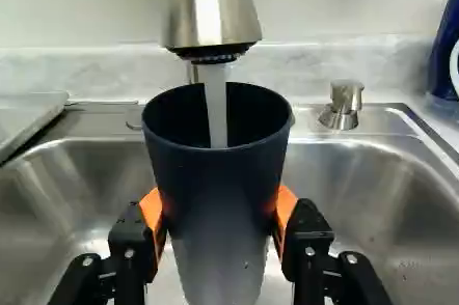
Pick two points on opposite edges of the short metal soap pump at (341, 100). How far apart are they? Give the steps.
Actual size ~ 6.7 cm
Edges: (336, 129), (346, 80)
Size in the image = sqrt((346 - 336)**2 + (129 - 80)**2) = 50 px
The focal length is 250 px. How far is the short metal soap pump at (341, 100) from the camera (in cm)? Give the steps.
Distance from the camera = focal length * actual size / size in the image = 250 * 6.7 / 50 = 33.5 cm
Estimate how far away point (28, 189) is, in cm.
35.9
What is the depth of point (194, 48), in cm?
11.8
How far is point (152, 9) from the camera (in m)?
0.40
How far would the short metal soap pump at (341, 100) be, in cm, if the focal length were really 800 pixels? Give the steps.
Distance from the camera = focal length * actual size / size in the image = 800 * 6.7 / 50 = 107.2 cm
